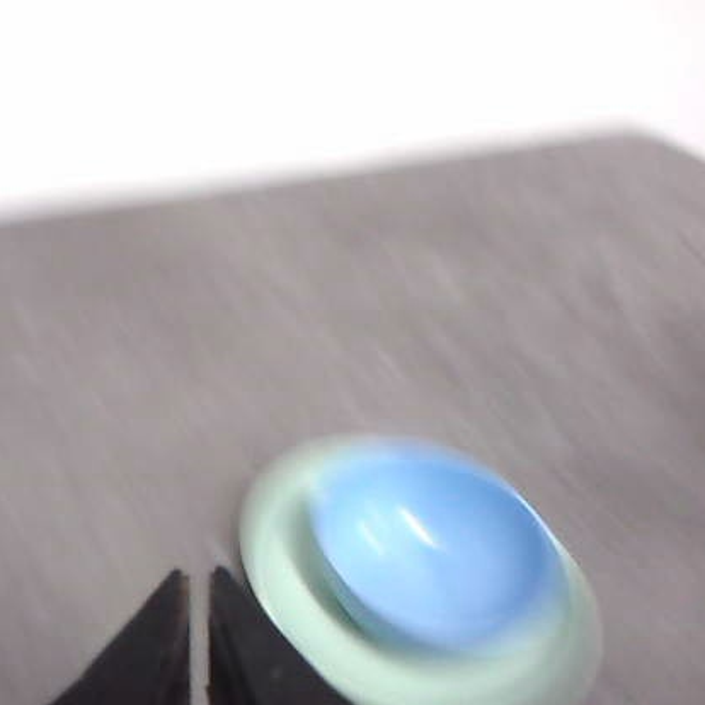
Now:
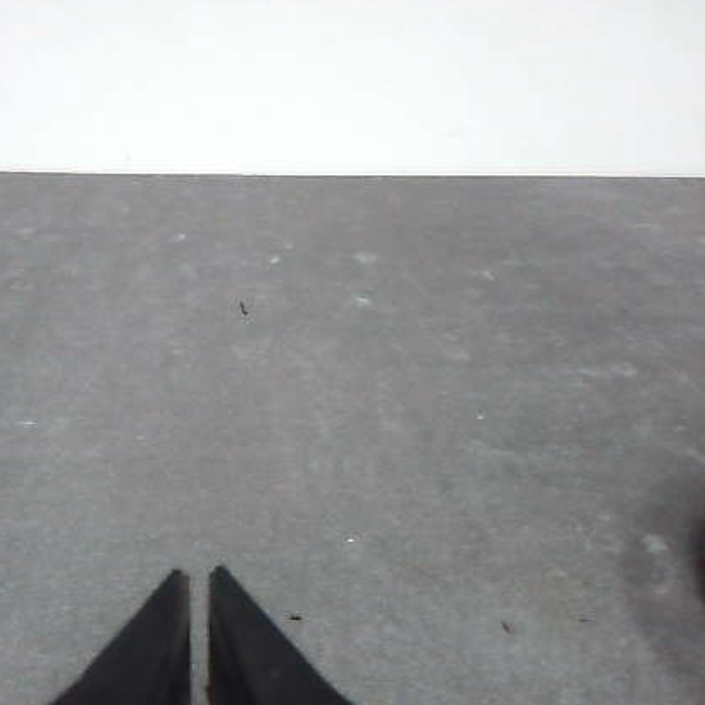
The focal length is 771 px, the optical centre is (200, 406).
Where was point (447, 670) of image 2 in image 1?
[79, 658]
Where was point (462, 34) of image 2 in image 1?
[65, 89]
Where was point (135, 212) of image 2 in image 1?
out of view
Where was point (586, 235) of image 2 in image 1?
[183, 256]
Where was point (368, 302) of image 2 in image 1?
[22, 359]
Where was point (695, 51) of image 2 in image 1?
[248, 84]
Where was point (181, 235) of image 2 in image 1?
out of view
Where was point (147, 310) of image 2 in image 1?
out of view
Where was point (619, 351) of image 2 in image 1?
[196, 375]
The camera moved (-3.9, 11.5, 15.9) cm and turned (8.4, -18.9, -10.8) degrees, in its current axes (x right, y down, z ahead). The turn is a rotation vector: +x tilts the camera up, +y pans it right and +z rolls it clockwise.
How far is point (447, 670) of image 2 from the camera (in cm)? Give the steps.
Same point in image 1: (79, 658)
Lens distortion: small
With the camera's turn undone = (79, 658) rotated by (-8.4, 18.9, 10.8) degrees = (276, 783)
Disparity in x = 276 - 447 = -171 px
Pixels from centre = 276 - 200 = 76 px
Depth = (focal length · move right - pixels from centre · move ahead) / disparity = (771 · (-3.9) - 76 · 15.9) / (-171) = (-3006.9 - 1208.4) / (-171) = -4215.3 / (-171) = 24.7 cm
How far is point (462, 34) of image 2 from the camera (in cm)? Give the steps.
Same point in image 1: (65, 89)
Lens distortion: small
With the camera's turn undone = (65, 89) rotated by (-8.4, 18.9, 10.8) degrees = (370, 218)
Disparity in y = 218 - 34 = 184 px
Pixels from centre = 218 - 406 = -188 px
Depth = (focal length · move down - pixels from centre · move ahead) / disparity = (771 · 11.5 - (-188) · 15.9) / 184 = (8866.5 - (-2989.2)) / 184 = 11855.7 / 184 = 64.4 cm
